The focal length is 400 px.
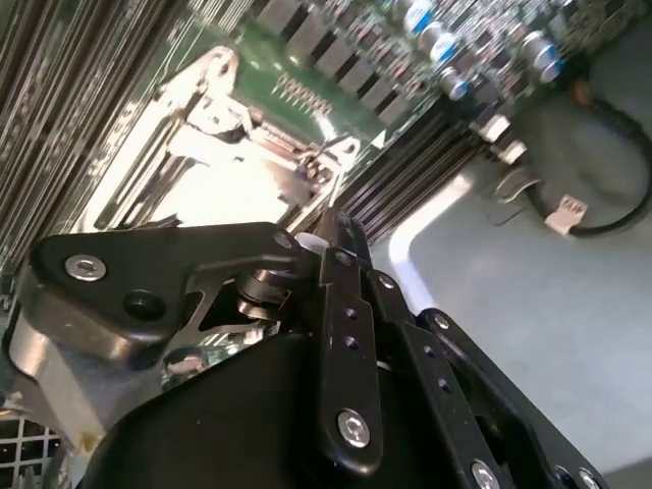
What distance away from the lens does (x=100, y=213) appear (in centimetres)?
13.4

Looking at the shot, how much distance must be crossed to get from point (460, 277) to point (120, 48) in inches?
6.00

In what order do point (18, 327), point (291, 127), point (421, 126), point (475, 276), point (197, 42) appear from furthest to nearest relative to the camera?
point (475, 276)
point (421, 126)
point (291, 127)
point (197, 42)
point (18, 327)

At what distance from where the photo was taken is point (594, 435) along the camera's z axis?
0.136m

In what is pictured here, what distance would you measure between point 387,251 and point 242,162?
0.329 ft

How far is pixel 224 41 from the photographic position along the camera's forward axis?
4.17 inches

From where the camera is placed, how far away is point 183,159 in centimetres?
12.4

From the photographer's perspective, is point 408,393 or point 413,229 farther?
point 413,229

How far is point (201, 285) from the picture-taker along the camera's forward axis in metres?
0.088

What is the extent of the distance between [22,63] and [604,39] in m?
0.188

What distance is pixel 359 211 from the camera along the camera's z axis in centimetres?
18.1

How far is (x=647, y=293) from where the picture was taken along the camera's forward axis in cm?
13.4

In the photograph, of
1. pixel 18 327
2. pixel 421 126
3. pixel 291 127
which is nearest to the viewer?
pixel 18 327

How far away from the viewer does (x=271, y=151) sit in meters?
0.133

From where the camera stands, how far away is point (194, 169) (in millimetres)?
127

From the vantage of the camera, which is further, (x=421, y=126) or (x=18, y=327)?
(x=421, y=126)

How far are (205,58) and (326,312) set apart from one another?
75mm

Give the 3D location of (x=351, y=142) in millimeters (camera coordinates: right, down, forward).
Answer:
(10, -37, 148)

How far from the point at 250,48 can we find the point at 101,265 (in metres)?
0.071

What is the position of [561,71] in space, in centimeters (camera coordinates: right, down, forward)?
(9.2, -6.7, 15.5)

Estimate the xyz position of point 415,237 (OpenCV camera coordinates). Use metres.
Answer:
(0.045, -0.003, 0.200)

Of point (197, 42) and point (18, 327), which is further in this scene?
point (197, 42)

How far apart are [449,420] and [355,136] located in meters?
0.104
